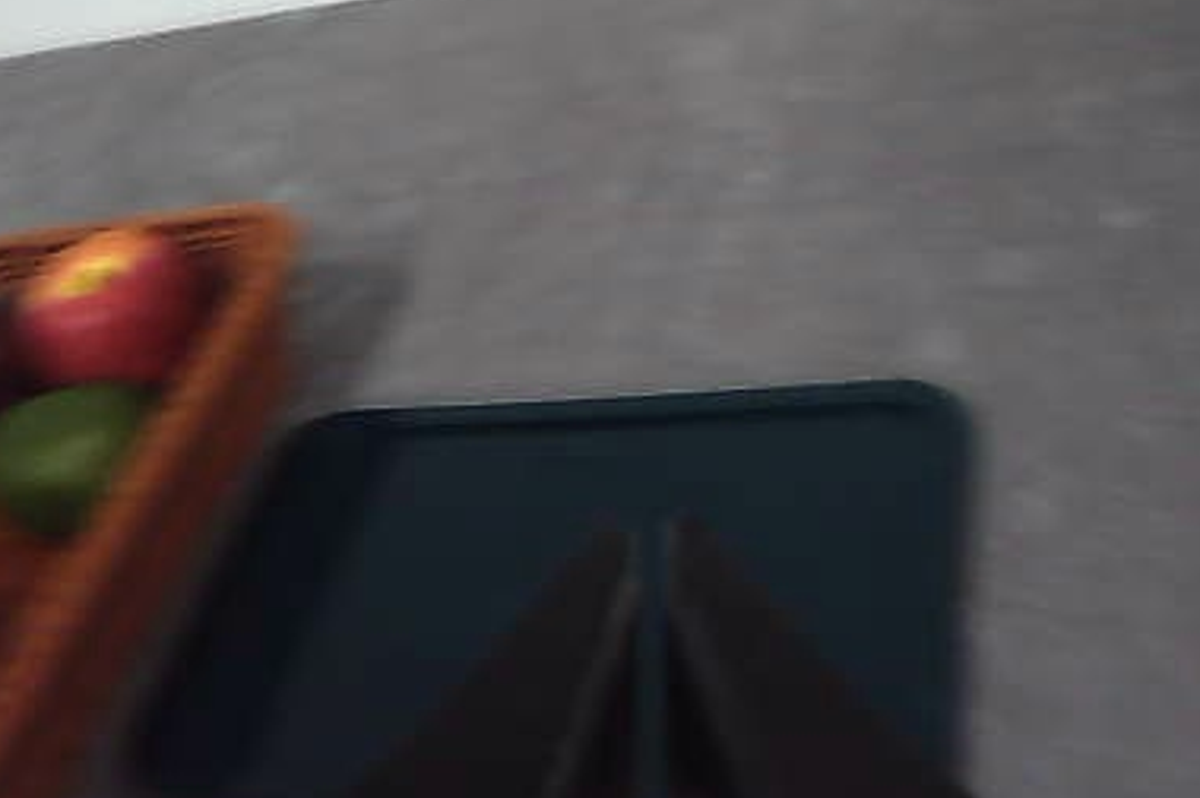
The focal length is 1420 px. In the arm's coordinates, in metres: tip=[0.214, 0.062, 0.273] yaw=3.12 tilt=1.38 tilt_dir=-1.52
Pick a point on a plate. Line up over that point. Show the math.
Plate: at (808, 517)
Going straight down, the gripper lands: below the picture
Gap right in the picture: about -0.032 m
Gap up in the picture: about 0.242 m
Picture right, in the arm's axes = (cos(yaw), sin(yaw)) = (cos(3.12), sin(3.12)) = (-1.000, 0.022)
Picture up, in the arm's axes = (-sin(yaw), cos(yaw)) = (-0.022, -1.000)
Move = gap right * picture right + gap up * picture up = -0.032 * (-1.000, 0.022) + 0.242 * (-0.022, -1.000) = (0.027, -0.243) m
Target = tip + move = (0.214, 0.062) + (0.027, -0.243) = (0.241, -0.181) m
Distance to move = sqrt(0.027^2 + (-0.243)^2) = 0.244 m
Already lined up (within 0.02 m)? 0.244 >= 0.02, so no
